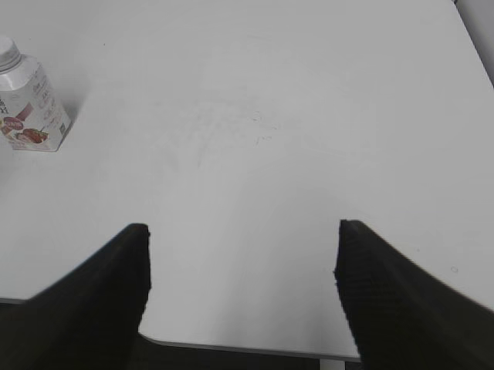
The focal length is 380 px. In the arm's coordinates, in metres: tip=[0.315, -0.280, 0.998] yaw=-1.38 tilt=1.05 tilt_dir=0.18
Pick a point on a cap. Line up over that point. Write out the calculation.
Cap: at (9, 52)
Going straight down, the gripper lands at: (240, 369)
Error right in the picture ≈ -0.217 m
Error up in the picture ≈ 0.259 m
Picture right, in the arm's axes = (cos(yaw), sin(yaw)) = (cos(-1.38), sin(-1.38)) = (0.190, -0.982)
Picture up, in the arm's axes = (-sin(yaw), cos(yaw)) = (0.982, 0.190)
Move = error right × picture right + error up × picture up = -0.217 × (0.190, -0.982) + 0.259 × (0.982, 0.190) = (0.213, 0.262) m
Goal = tip + move = (0.315, -0.280) + (0.213, 0.262) = (0.528, -0.018) m
Length of the move = √(0.213² + 0.262²) = 0.338 m
Already lined up (within 0.02 m)? 0.338 ≥ 0.02, so no
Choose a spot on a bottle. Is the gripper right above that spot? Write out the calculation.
Bottle: at (35, 121)
Going straight down, the gripper lands at: (240, 369)
Error right in the picture ≈ -0.217 m
Error up in the picture ≈ 0.236 m
Picture right, in the arm's axes = (cos(yaw), sin(yaw)) = (cos(-1.38), sin(-1.38)) = (0.190, -0.982)
Picture up, in the arm's axes = (-sin(yaw), cos(yaw)) = (0.982, 0.190)
Move = error right × picture right + error up × picture up = -0.217 × (0.190, -0.982) + 0.236 × (0.982, 0.190) = (0.191, 0.258) m
Goal = tip + move = (0.315, -0.280) + (0.191, 0.258) = (0.506, -0.022) m
Length of the move = √(0.191² + 0.258²) = 0.321 m
Lined up (within 0.02 m)? 0.321 ≥ 0.02, so no
